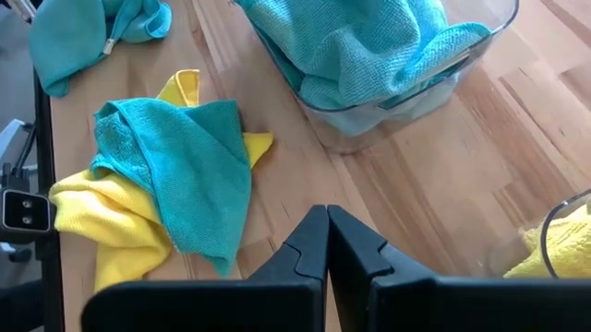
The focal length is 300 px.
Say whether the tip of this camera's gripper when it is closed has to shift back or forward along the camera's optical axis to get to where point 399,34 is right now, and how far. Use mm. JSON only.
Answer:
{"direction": "forward", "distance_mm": 81}

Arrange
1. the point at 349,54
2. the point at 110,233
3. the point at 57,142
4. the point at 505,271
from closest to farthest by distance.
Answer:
the point at 349,54
the point at 505,271
the point at 110,233
the point at 57,142

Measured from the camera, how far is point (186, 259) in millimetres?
292

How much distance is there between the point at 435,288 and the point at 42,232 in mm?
401

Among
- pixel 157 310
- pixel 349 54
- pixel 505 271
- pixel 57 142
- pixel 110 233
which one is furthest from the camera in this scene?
pixel 57 142

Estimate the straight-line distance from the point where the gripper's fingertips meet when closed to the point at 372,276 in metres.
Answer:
0.05

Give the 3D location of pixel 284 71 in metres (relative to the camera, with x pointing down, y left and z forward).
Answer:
(-0.079, 0.014, 0.247)

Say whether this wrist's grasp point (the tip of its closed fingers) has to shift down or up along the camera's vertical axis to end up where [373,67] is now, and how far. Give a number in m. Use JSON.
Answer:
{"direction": "up", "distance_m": 0.080}

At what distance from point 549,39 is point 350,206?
0.879 feet

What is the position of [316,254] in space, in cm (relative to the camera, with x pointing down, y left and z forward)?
(2.0, -0.3, 6.9)

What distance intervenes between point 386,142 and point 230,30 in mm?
249

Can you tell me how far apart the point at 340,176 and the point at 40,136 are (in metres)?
0.39

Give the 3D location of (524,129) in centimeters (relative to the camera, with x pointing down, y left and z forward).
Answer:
(-3.5, -20.9, 27.7)

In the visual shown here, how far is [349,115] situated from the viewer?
0.746 feet

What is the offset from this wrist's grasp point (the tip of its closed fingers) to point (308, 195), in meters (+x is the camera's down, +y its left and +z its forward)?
(0.009, 0.003, 0.184)

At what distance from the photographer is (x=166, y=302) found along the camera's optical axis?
34mm

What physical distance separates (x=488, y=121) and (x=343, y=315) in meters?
0.28

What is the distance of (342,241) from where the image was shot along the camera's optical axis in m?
0.08

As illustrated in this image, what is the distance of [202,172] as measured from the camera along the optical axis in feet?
0.93

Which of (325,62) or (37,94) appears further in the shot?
(37,94)

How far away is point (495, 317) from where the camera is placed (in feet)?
0.12

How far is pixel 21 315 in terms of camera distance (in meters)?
0.30

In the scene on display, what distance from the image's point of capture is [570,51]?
0.969 feet

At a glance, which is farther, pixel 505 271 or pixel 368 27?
pixel 505 271

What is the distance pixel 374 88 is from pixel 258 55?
222mm

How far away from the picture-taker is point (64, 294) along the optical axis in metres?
0.30

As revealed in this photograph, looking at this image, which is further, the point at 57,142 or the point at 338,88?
the point at 57,142
